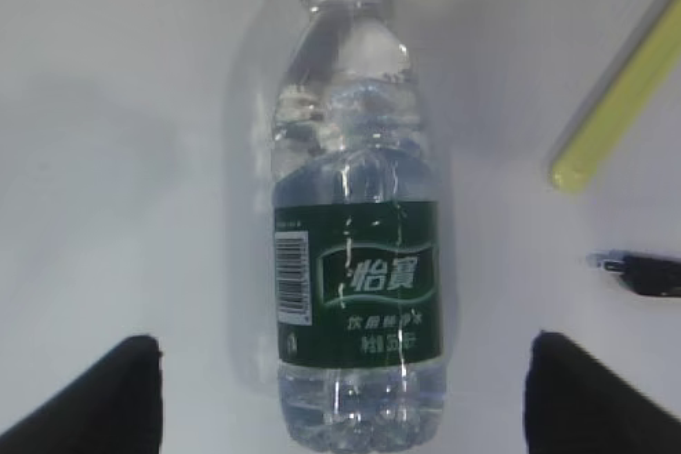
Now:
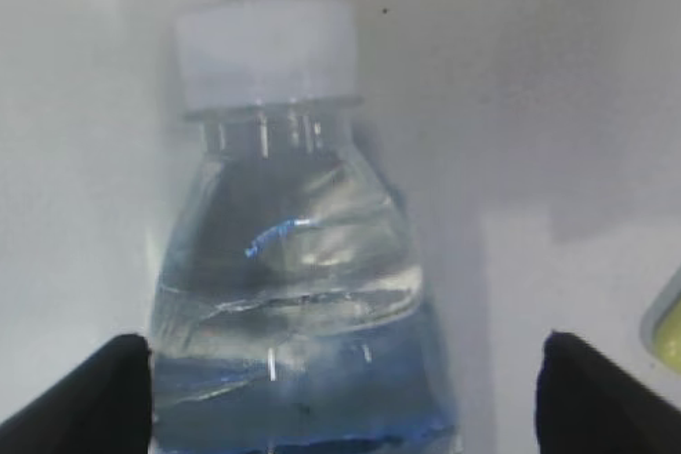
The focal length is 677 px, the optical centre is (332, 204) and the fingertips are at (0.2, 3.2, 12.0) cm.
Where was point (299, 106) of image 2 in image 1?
out of view
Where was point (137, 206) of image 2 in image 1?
[264, 59]
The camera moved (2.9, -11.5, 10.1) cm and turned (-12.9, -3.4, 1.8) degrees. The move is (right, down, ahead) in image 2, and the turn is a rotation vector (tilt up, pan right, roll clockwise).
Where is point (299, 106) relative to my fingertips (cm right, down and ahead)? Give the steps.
In image 1: out of view, so can't triangulate
Depth by eye ≈ 11.4 cm
Right of the camera = (x - centre x) * depth / focal length = (299 - 332) * 11.4 / 677 = -0.6 cm
Down from the camera = (y - centre y) * depth / focal length = (106 - 204) * 11.4 / 677 = -1.7 cm
From the fingertips = (right, down, depth) - fingertips = (-0.6, -1.7, 11.4) - (0.2, 3.2, 12.0) = (-0.8, -4.9, -0.6) cm
Would closing now pinch that exact spot? no
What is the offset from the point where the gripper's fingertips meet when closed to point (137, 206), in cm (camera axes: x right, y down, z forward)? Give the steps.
In image 1: (264, 59)
Lens distortion: small
Without the rotation = (264, 59) rotated by (12.9, 3.4, -1.8) degrees = (293, -109)
Disparity in y = -109 - 206 = -315 px
Pixels from centre = -109 - 204 = -313 px
Depth = (focal length * move down - pixels from centre * move ahead) / disparity = (677 * (-11.5) - (-313) * 10.1) / (-315) = (-7785.5 - (-3161.3)) / (-315) = -4624.2 / (-315) = 14.7 cm
Right of the camera = (x - centre x) * depth / focal length = (137 - 332) * 14.7 / 677 = -4.2 cm
Down from the camera = (y - centre y) * depth / focal length = (206 - 204) * 14.7 / 677 = 0.0 cm
From the fingertips = (right, down, depth) - fingertips = (-4.2, 0.0, 14.7) - (0.2, 3.2, 12.0) = (-4.4, -3.2, 2.7) cm
Would closing now pinch that exact spot? no
